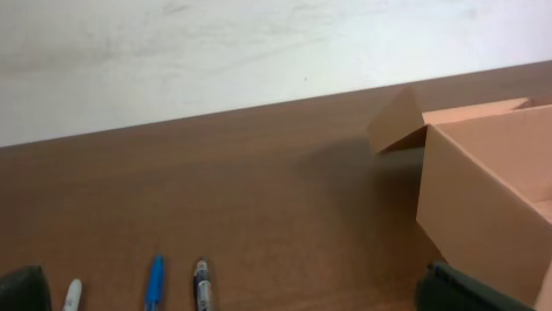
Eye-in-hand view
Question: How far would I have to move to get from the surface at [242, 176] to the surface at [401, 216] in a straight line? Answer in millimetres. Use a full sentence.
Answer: distance from the surface at [242, 176] to the surface at [401, 216] is roughly 179 mm

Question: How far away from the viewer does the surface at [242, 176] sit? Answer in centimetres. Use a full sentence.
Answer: The distance from the camera to the surface at [242, 176] is 44.9 cm.

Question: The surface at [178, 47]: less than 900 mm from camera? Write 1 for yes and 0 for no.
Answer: 1

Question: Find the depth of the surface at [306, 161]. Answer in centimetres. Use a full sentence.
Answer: The surface at [306, 161] lies at roughly 46.6 cm from the camera.

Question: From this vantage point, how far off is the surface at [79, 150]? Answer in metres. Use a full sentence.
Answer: In camera coordinates, the surface at [79, 150] has a depth of 0.547 m.

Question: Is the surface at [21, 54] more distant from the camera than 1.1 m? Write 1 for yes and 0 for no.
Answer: 0

